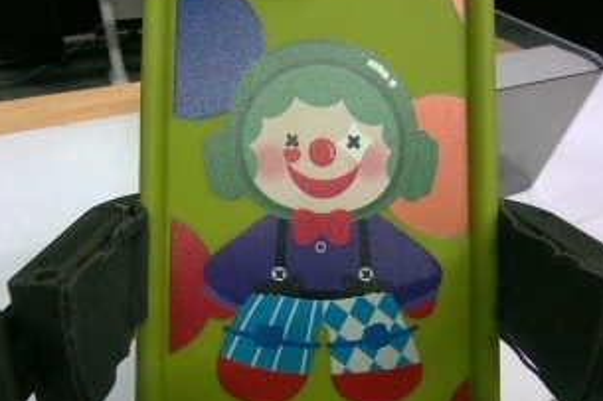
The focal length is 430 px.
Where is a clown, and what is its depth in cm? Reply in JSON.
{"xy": [323, 151], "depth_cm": 8.5}
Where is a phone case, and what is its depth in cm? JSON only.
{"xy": [317, 334], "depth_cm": 8.2}
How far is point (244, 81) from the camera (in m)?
0.087
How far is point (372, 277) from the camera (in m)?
0.083
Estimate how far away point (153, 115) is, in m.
0.084
